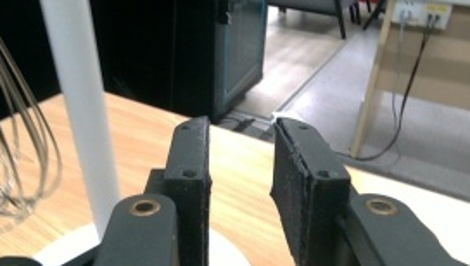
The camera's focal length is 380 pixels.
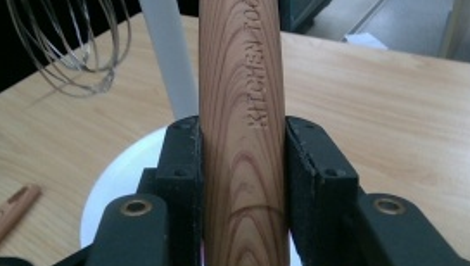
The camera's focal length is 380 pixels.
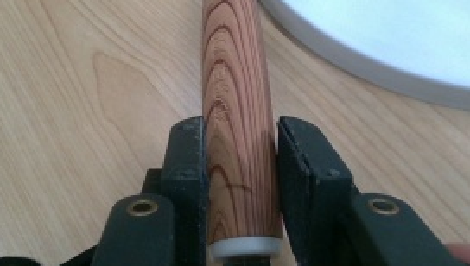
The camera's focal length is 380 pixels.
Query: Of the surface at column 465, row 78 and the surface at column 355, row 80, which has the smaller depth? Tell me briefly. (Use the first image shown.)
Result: The surface at column 465, row 78, I think.
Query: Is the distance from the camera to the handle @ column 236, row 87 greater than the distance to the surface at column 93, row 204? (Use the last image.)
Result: no
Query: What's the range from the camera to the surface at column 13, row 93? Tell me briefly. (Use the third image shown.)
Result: It's 0.15 meters away.
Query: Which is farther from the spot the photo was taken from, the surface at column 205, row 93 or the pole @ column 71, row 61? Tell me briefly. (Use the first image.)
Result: The surface at column 205, row 93 is farther.
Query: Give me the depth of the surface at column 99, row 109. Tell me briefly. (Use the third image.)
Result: The camera is 0.15 meters from the surface at column 99, row 109.
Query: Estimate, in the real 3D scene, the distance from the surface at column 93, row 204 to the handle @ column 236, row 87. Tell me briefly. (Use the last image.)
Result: Roughly 0.07 meters.
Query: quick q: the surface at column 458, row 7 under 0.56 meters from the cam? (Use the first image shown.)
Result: no
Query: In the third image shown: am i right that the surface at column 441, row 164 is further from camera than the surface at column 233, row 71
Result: yes
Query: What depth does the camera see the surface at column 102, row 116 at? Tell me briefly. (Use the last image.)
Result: The surface at column 102, row 116 sits about 0.14 meters away.
